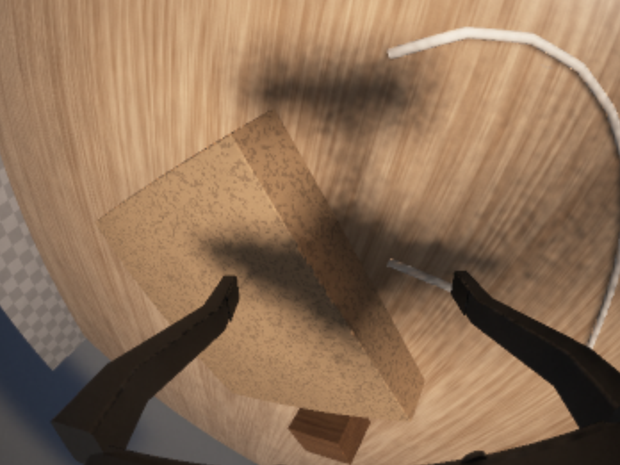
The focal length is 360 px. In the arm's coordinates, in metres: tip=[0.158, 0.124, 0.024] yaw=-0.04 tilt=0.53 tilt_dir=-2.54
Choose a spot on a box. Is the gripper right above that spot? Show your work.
Box: at (284, 269)
Spot straight below the gripper: (389, 209)
Gap right in the picture ≈ -0.043 m
Gap up in the picture ≈ -0.026 m
Picture right, in the arm's axes = (cos(yaw), sin(yaw)) = (cos(-0.04), sin(-0.04)) = (0.999, -0.040)
Picture up, in the arm's axes = (-sin(yaw), cos(yaw)) = (0.040, 0.999)
Move = gap right × picture right + gap up × picture up = -0.043 × (0.999, -0.040) + (-0.026) × (0.040, 0.999) = (-0.044, -0.024) m
Target = tip + move = (0.158, 0.124) + (-0.044, -0.024) = (0.114, 0.100) m
Length of the move = √((-0.044)² + (-0.024)²) = 0.050 m
Lined up (within 0.02 m)? 0.050 ≥ 0.02, so no
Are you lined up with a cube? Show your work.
Cube: at (330, 433)
Spot straight below the gripper: (389, 209)
Gap right in the picture ≈ -0.010 m
Gap up in the picture ≈ -0.215 m
Picture right, in the arm's axes = (cos(yaw), sin(yaw)) = (cos(-0.04), sin(-0.04)) = (0.999, -0.040)
Picture up, in the arm's axes = (-sin(yaw), cos(yaw)) = (0.040, 0.999)
Move = gap right × picture right + gap up × picture up = -0.010 × (0.999, -0.040) + (-0.215) × (0.040, 0.999) = (-0.019, -0.214) m
Target = tip + move = (0.158, 0.124) + (-0.019, -0.214) = (0.139, -0.090) m
Length of the move = √((-0.019)² + (-0.214)²) = 0.215 m
Lined up (within 0.02 m)? 0.215 ≥ 0.02, so no
